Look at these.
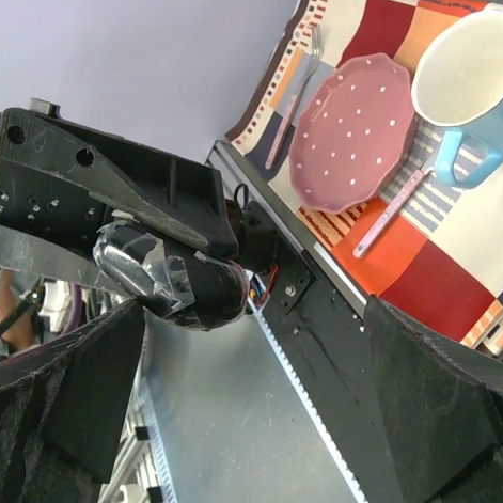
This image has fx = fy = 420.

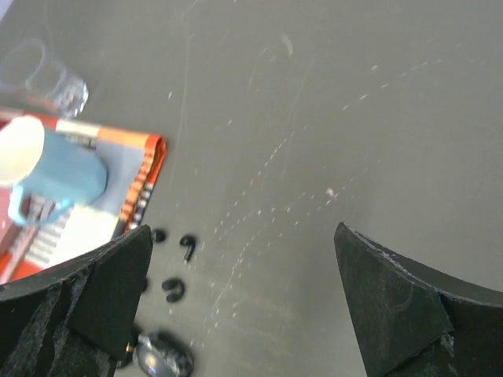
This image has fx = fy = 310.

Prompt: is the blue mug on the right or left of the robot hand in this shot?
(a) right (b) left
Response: b

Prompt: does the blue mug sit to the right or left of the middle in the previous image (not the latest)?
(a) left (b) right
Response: b

